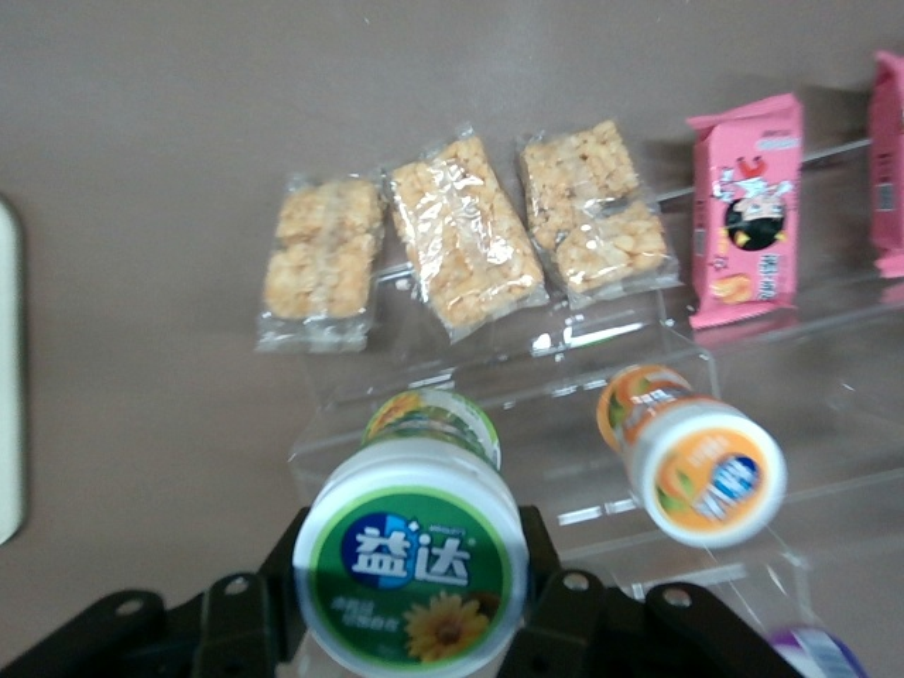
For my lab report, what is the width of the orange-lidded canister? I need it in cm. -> 5.2 centimeters
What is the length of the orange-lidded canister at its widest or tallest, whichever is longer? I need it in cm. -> 9.3 centimeters
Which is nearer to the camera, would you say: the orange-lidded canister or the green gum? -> the green gum
